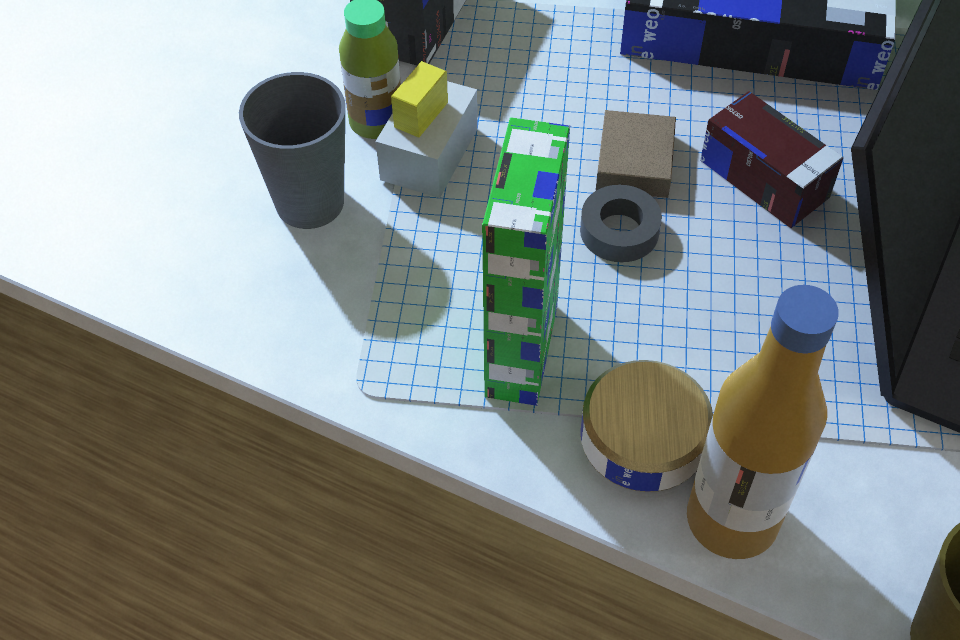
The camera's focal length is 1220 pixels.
### I need the actual distance from the surface at (263, 452) to the surface at (927, 176), not the on-screen one.
37 inches

### I need the actual distance from the bottle at (764, 431) to the surface at (700, 305), not the on-screen one.
9 inches

### I need the actual distance from the surface at (731, 625) to the surface at (742, 373), not the on-screen one.
31 inches

### I need the actual distance from the box at (523, 258) to the block at (420, 99), not the on-screen one.
9 inches

### I need the actual distance from the surface at (94, 482) to the surface at (312, 9), not the on-screen one.
28 inches

### Is the bottle at (764, 431) farther from the camera than the surface at (312, 9)?
No

